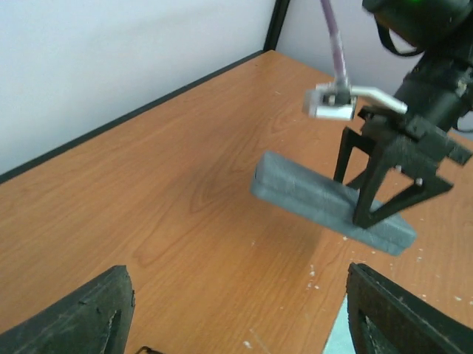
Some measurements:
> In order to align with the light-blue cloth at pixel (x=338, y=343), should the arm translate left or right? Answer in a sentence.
From the hand's current position, the light-blue cloth at pixel (x=338, y=343) is to the right.
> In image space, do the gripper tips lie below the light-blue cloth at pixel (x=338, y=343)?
No.
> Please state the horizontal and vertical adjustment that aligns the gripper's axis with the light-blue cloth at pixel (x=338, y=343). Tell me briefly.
Go 10.5 cm right and 20.8 cm down.
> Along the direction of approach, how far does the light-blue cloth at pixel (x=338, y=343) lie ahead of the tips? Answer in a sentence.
The approach-axis offset between the TCP and the light-blue cloth at pixel (x=338, y=343) is 12.7 cm.
